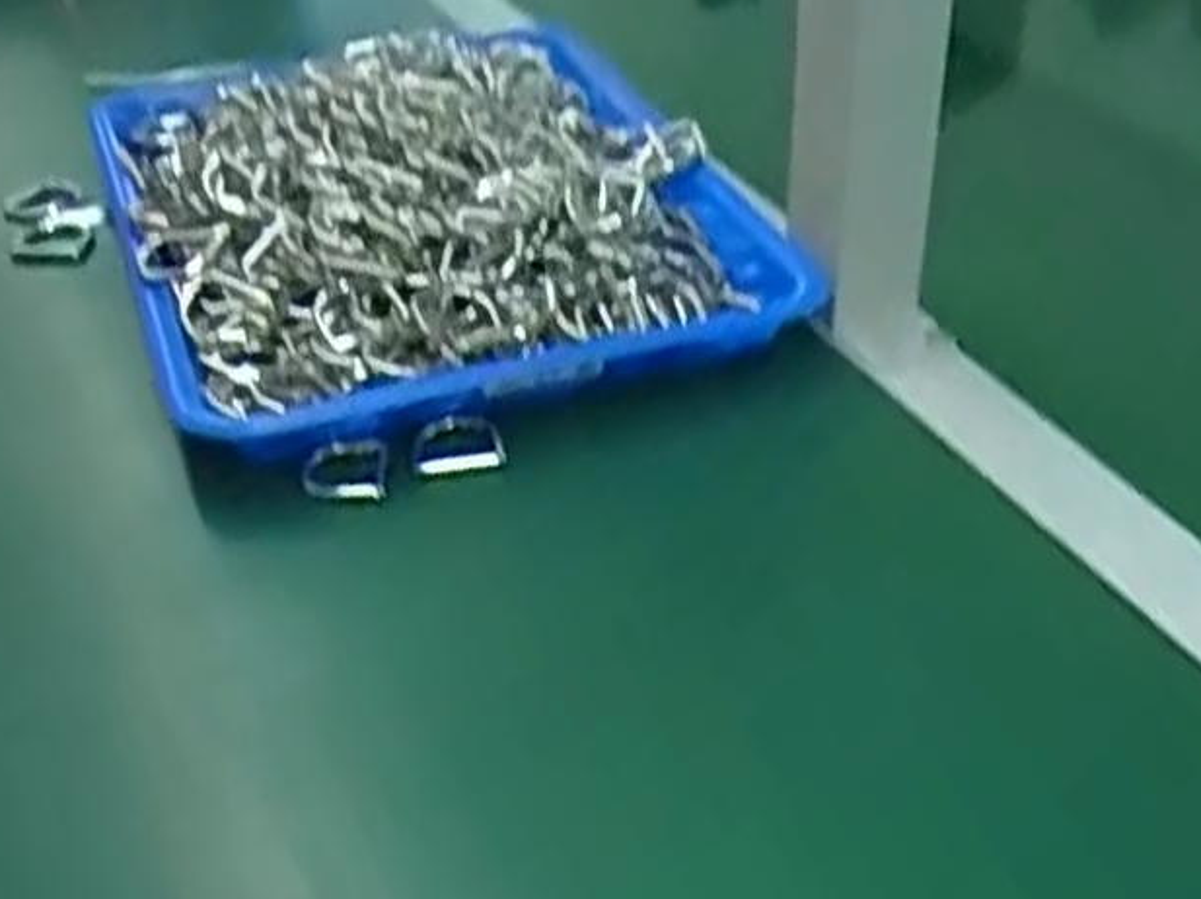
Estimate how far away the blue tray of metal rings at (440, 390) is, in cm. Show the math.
Edges: (161, 399), (807, 254)
Physical size ~ 27.9 cm
Size in the image = sqrt((807 - 161)**2 + (399 - 254)**2) = 662 px
Focal length ~ 1490 px
Distance = focal length * physical size / size in the image = 1490 * 27.9 / 662 = 62.8 cm
